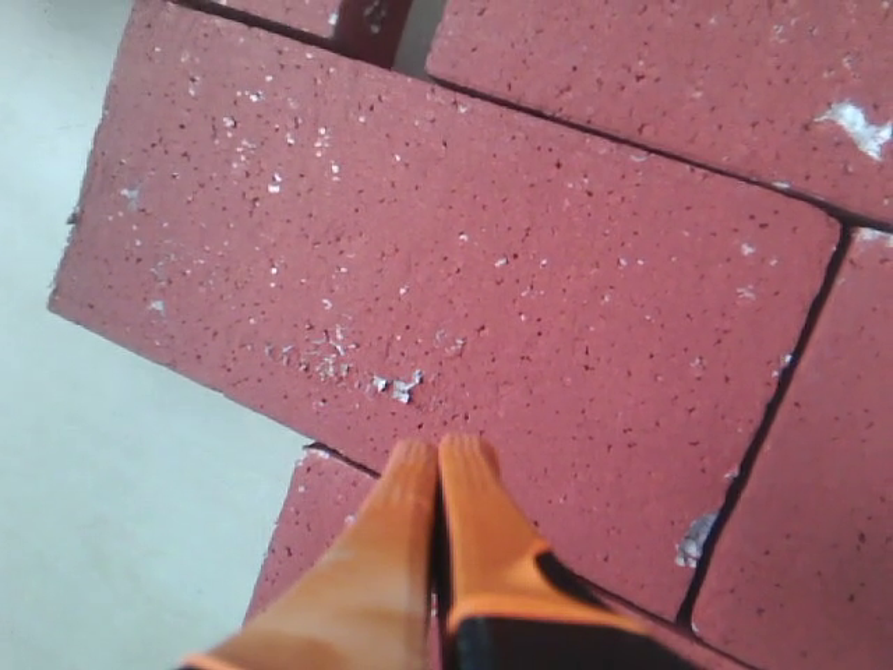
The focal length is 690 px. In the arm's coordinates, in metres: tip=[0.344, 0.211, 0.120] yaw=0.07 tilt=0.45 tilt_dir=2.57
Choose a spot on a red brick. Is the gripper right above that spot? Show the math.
Red brick: at (596, 300)
Going straight down, the gripper lands at: (544, 390)
Gap right in the picture ≈ 0.014 m
Gap up in the picture ≈ 0.026 m
Picture right, in the arm's axes = (cos(yaw), sin(yaw)) = (cos(0.07), sin(0.07)) = (0.998, 0.070)
Picture up, in the arm's axes = (-sin(yaw), cos(yaw)) = (-0.070, 0.998)
Move = gap right × picture right + gap up × picture up = 0.014 × (0.998, 0.070) + 0.026 × (-0.070, 0.998) = (0.012, 0.027) m
Goal = tip + move = (0.344, 0.211) + (0.012, 0.027) = (0.356, 0.238) m
Length of the move = √(0.012² + 0.027²) = 0.030 m
Lined up (within 0.02 m)? 0.030 ≥ 0.02, so no
